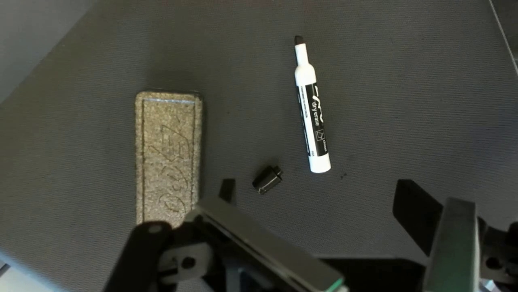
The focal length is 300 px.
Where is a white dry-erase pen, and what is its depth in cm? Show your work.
Position in the image: (311, 109)
Edge pixels: (298, 35), (321, 173)
Size in the image = √((321 - 298)² + (173 - 35)²) = 140 px
Actual size ≈ 12.4 cm
Distance = focal length · actual size / size in the image = 300 · 12.4 / 140 = 26.6 cm
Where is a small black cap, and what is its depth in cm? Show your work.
Position in the image: (268, 179)
Edge pixels: (254, 188), (280, 168)
Size in the image = √((280 - 254)² + (188 - 168)²) = 33 px
Actual size ≈ 3.0 cm
Distance = focal length · actual size / size in the image = 300 · 3.0 / 33 = 27.3 cm
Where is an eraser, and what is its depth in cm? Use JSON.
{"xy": [170, 154], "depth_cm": 24.1}
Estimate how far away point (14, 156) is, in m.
0.25
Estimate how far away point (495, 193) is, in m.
0.32
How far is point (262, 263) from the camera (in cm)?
8.3
